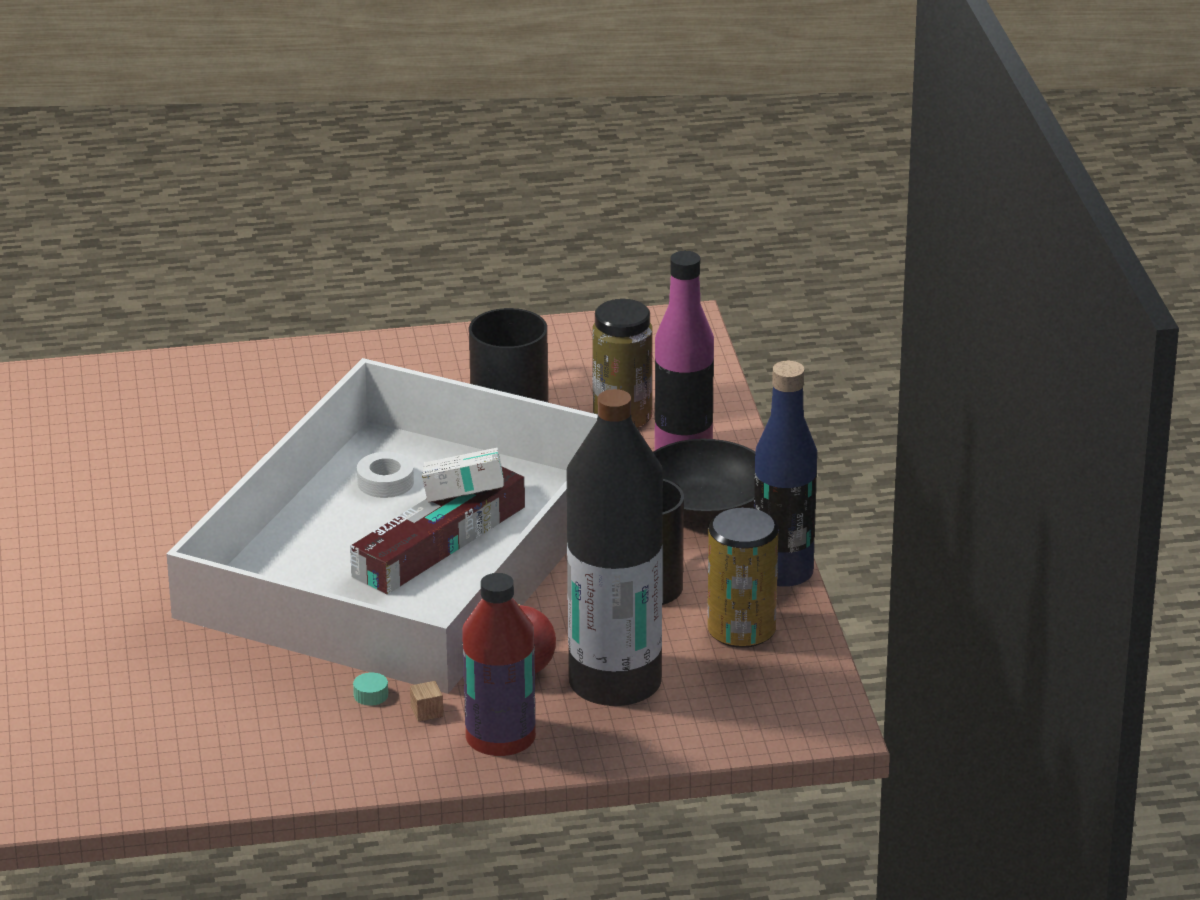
Tell me the distance from the viewpoint to the can seen at (742, 577). I need it in m. Answer in a sentence.
The depth is 3.48 m.
How far is the bottle seen at (788, 475) from where the picture was taken? I need it in m. Answer in a sentence.
It's roughly 3.55 m from the lens.
How far does the box seen at (462, 475) lie from the point of view of this shot? I need it in m. Answer in a sentence.
It's roughly 3.66 m from the lens.
